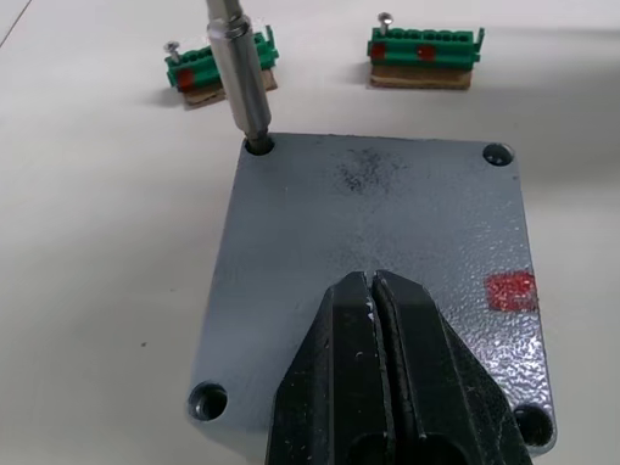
How far do you reckon pixel column 331, row 184 is from pixel column 367, row 91? Use centimetres.
Answer:
12cm.
Estimate the distance from the camera to pixel column 331, row 184. Use centimetres.
Answer:
11cm.
Is the camera more than 10cm away from pixel column 319, row 83? Yes or no?
Answer:
Yes.
what is distance between pixel column 341, row 301 and pixel column 319, row 83
Use centimetres.
Answer:
16cm.
Estimate how far from the lens pixel column 301, row 278 is. Use centimetres.
Answer:
10cm.
Depth estimate for pixel column 232, row 82, please. Use centimetres.
Answer:
11cm.
How far are pixel column 465, row 32 and pixel column 301, row 278 from each other? Use centimetres.
Answer:
15cm.
Pixel column 465, row 32 is how far from the camera? Use centimetres.
Answer:
20cm.
